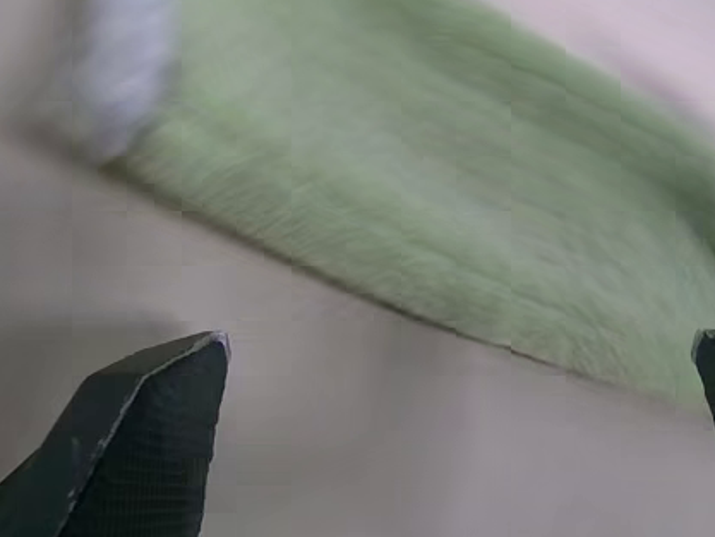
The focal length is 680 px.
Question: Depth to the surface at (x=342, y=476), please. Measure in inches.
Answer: 4.3

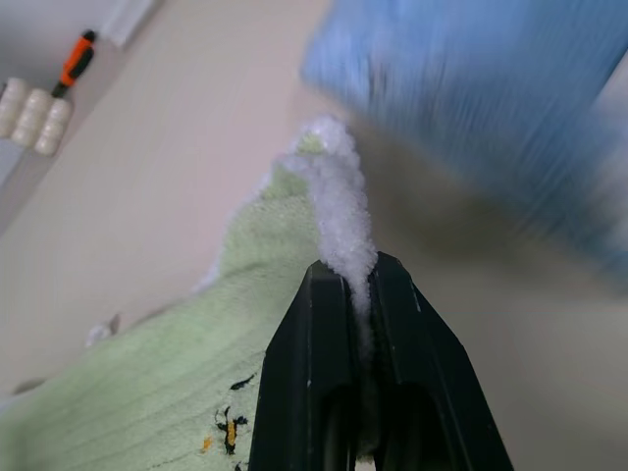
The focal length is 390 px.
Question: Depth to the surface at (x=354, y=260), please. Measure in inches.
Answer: 3.1

